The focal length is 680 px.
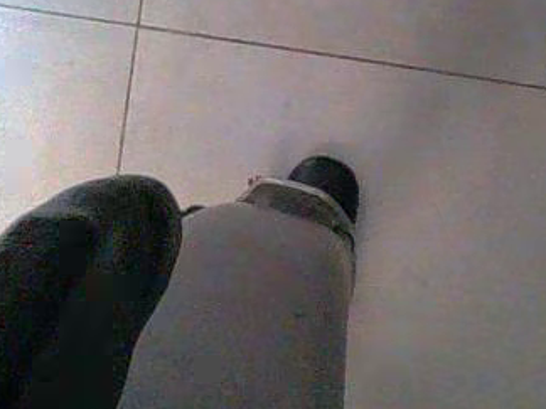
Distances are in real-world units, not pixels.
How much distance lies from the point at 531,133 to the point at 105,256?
1.777 ft

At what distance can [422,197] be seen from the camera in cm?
57.6

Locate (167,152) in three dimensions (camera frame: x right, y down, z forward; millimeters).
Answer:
(-90, -46, 595)

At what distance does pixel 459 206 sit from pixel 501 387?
0.163 meters

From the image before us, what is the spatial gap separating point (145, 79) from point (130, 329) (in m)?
0.521

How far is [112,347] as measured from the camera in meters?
0.084

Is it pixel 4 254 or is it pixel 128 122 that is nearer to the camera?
pixel 4 254

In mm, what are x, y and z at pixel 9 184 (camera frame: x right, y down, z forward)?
(-228, -19, 612)

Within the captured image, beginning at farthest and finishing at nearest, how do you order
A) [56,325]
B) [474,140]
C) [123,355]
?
[474,140]
[123,355]
[56,325]

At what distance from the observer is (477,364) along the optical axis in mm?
588

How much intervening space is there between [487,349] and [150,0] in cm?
41.6

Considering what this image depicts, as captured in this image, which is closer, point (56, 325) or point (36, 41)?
point (56, 325)

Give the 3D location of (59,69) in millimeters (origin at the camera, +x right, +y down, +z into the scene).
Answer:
(-182, -116, 594)

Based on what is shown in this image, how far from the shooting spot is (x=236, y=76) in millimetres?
580

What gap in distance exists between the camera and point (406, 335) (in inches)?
23.29

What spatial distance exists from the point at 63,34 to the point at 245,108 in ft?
0.551

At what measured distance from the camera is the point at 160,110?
23.26 inches

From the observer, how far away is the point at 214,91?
58.4 centimetres

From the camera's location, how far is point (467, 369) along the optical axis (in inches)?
23.22

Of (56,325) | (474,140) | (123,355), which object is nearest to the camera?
(56,325)

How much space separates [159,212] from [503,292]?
20.89 inches

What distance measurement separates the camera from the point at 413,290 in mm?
586

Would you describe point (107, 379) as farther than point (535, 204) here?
No
